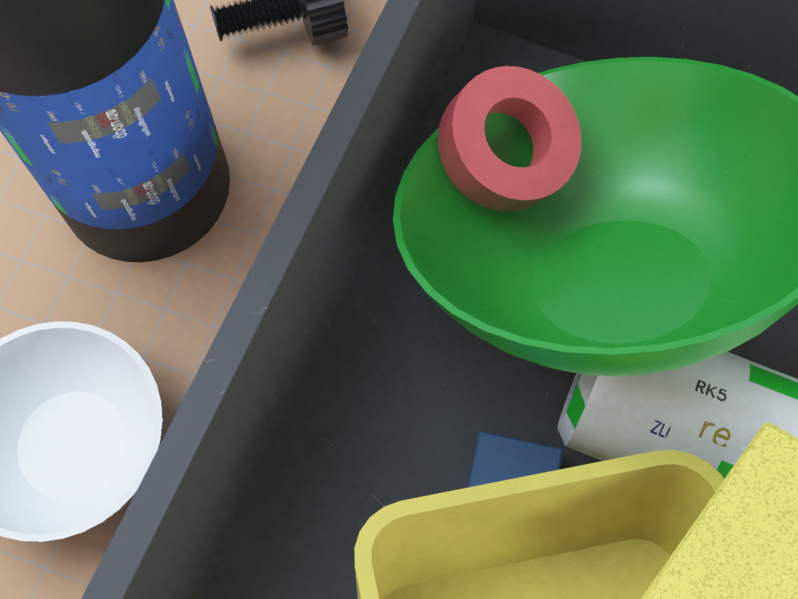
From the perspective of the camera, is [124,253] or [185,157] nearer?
[185,157]

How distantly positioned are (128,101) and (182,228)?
0.114 metres

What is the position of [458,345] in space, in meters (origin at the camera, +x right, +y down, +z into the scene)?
(0.029, 0.023, 0.498)

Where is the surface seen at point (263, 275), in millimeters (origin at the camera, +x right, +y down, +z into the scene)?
(-51, -9, 385)

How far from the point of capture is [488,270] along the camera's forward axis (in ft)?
1.502

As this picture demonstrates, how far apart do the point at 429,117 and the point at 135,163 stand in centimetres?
17.3

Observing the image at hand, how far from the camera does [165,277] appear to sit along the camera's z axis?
51.5 cm

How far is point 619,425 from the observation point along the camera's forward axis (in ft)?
1.402

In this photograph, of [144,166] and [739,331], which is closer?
[739,331]

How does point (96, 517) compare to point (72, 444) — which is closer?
point (96, 517)

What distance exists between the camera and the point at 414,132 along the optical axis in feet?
1.723

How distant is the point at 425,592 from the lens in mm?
432

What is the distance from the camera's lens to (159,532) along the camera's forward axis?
35.6 cm

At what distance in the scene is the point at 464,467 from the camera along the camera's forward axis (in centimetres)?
47.7

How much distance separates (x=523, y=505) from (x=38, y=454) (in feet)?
0.761

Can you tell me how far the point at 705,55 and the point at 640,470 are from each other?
9.09 inches

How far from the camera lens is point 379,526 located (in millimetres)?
376
